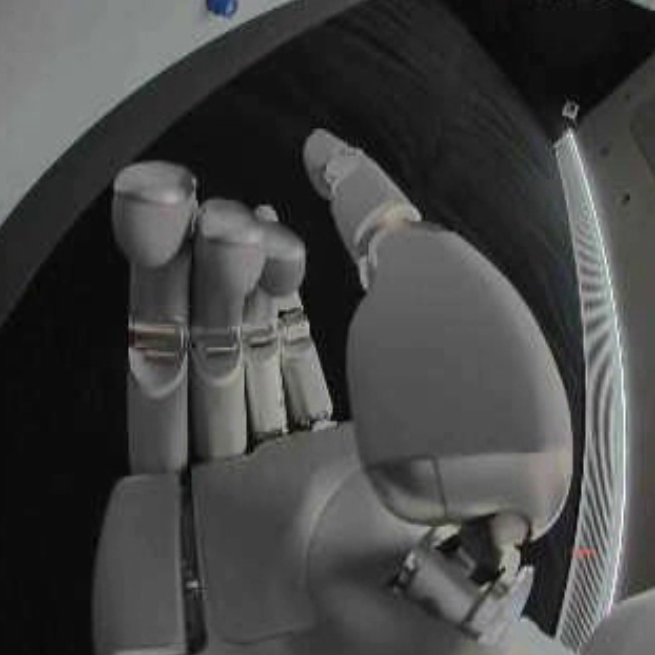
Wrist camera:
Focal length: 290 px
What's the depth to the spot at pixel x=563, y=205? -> The depth is 1.532 meters.
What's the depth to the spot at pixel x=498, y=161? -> The depth is 1.208 meters.
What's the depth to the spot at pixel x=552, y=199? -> The depth is 1.454 meters.
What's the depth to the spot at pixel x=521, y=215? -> The depth is 1.172 meters.
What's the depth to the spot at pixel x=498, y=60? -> The depth is 1.782 meters.
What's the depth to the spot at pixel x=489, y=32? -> The depth is 1.686 meters.
